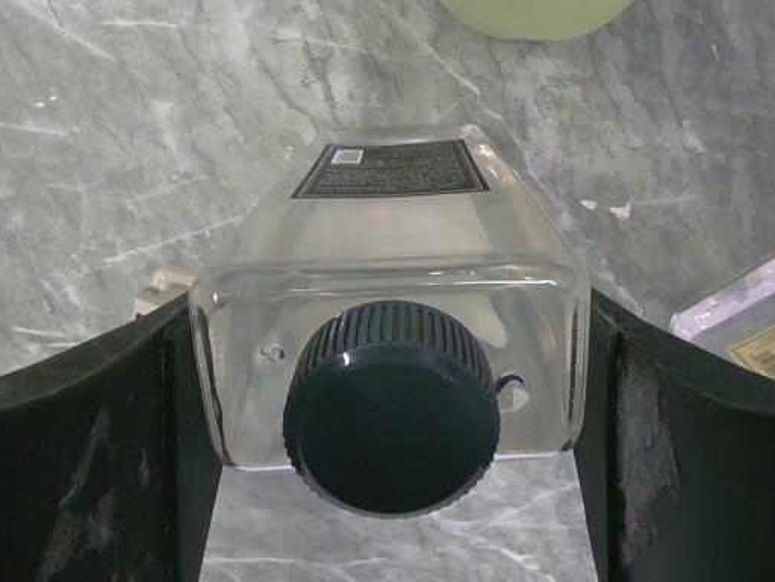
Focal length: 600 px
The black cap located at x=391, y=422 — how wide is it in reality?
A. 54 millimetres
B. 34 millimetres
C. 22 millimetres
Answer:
B
